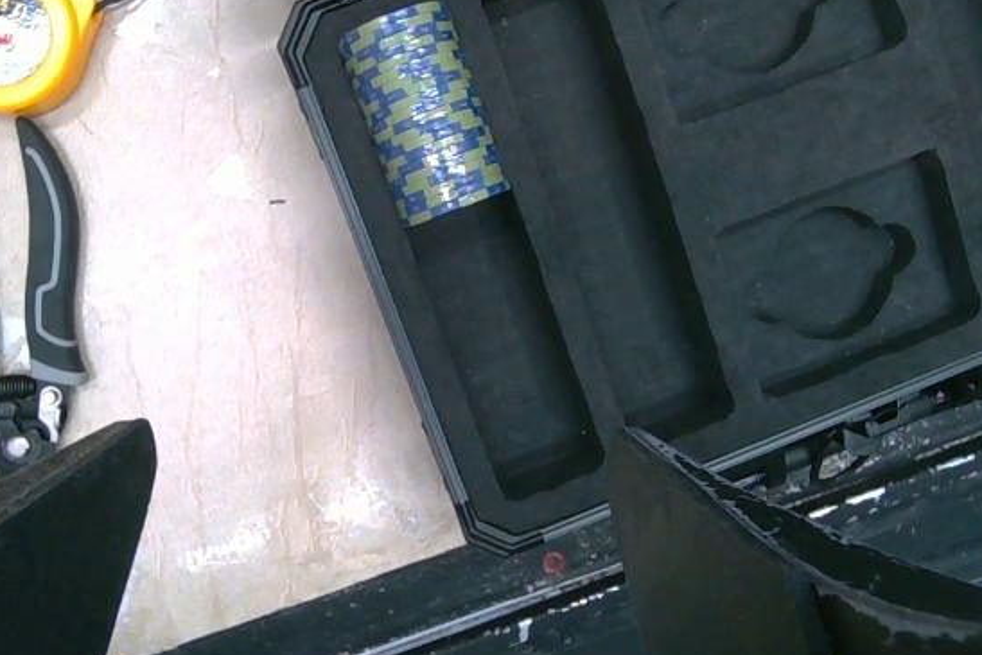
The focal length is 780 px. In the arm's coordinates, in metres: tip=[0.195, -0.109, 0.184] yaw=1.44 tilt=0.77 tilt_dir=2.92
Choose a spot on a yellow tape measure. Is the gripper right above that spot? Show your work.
Yellow tape measure: pixel (8, 20)
Spot straight below the gripper: (362, 338)
Gap right in the picture: about -0.129 m
Gap up in the picture: about 0.119 m
Picture right, in the arm's axes = (cos(yaw), sin(yaw)) = (cos(1.44), sin(1.44)) = (0.130, 0.991)
Picture up, in the arm's axes = (-sin(yaw), cos(yaw)) = (-0.991, 0.130)
Move = gap right * picture right + gap up * picture up = -0.129 * (0.130, 0.991) + 0.119 * (-0.991, 0.130) = (-0.135, -0.112) m
Goal = tip + move = (0.195, -0.109) + (-0.135, -0.112) = (0.060, -0.221) m
Length of the move = sqrt((-0.135)^2 + (-0.112)^2) = 0.175 m
Lined up (within 0.02 m)? 0.175 >= 0.02, so no
